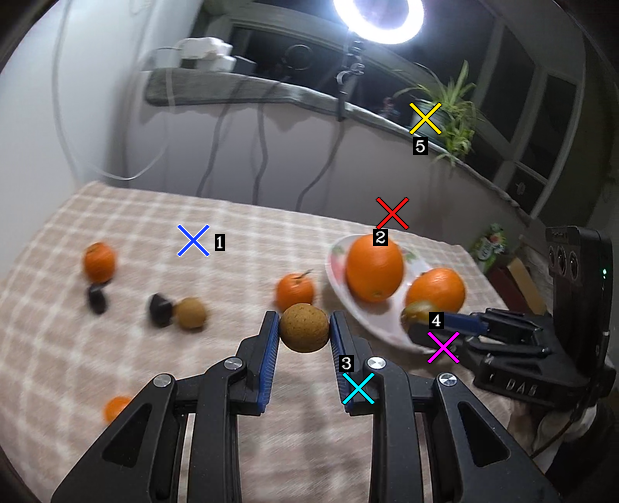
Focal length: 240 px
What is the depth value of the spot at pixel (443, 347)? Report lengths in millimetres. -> roughly 133 mm
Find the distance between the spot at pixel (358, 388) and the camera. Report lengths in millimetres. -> roughly 71 mm
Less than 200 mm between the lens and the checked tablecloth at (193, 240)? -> no
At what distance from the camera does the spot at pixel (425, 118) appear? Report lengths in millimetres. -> roughly 530 mm
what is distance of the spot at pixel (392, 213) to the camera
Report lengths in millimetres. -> roughly 637 mm
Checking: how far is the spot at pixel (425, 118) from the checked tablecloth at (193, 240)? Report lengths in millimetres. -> roughly 664 mm
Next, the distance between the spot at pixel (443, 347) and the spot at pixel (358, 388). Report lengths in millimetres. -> roughly 100 mm
